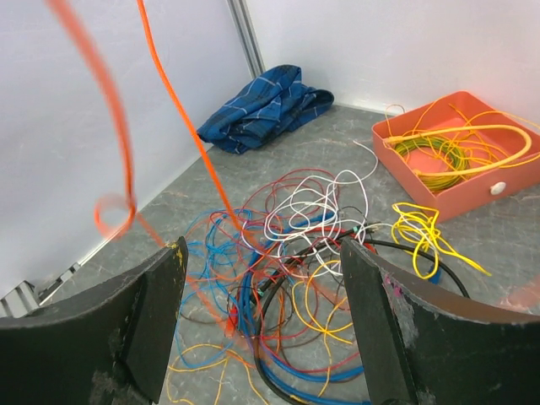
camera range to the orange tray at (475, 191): 45.7 cm.
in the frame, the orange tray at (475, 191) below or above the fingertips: Above.
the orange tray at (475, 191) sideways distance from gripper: Right: 29.3 cm.
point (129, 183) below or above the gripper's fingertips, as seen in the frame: Above.
